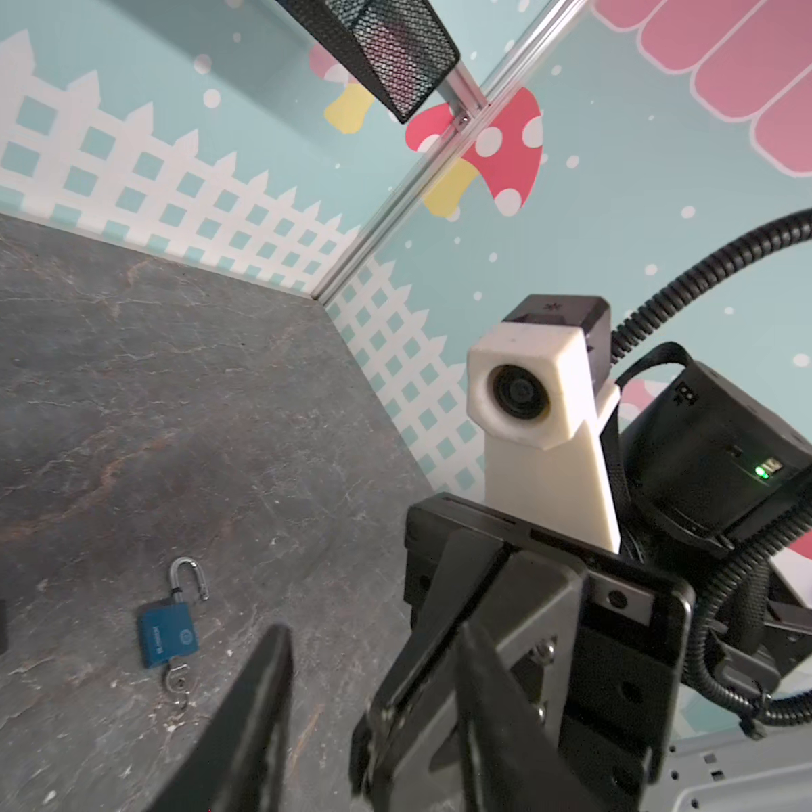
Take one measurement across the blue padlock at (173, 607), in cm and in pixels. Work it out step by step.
Actual span ≈ 8.1 cm
Opposite edges: (162, 664), (184, 557)
Apparent span = √((184 − 162)² + (664 − 557)²) = 109 px
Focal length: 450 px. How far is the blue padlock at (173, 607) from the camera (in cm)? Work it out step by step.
Depth = focal length × actual span / apparent span = 450 × 8.1 / 109 = 33.4 cm
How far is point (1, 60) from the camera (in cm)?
41.8
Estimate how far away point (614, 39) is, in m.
0.68
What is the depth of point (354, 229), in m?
0.88
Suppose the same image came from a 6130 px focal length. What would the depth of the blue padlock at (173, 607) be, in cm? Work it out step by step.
Depth = focal length × actual span / apparent span = 6130 × 8.1 / 109 = 455.5 cm
